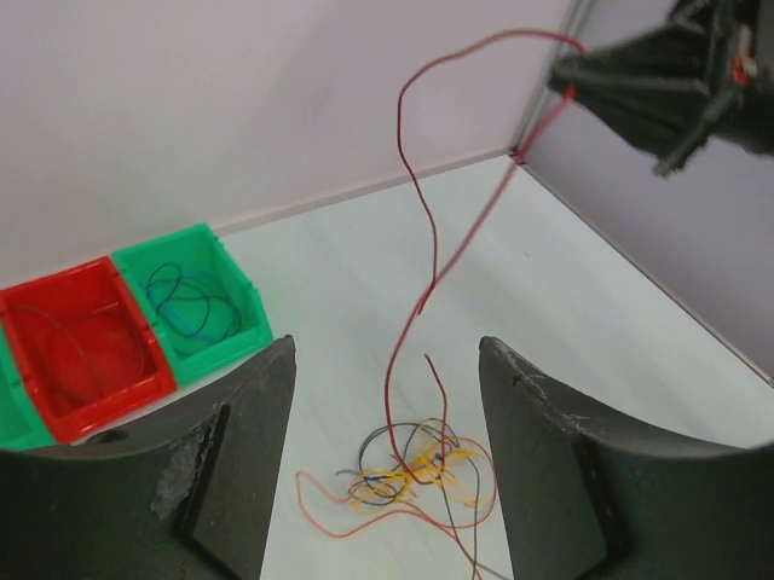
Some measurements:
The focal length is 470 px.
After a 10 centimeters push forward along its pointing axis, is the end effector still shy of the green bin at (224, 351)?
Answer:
Yes
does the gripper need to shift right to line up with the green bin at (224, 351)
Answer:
No
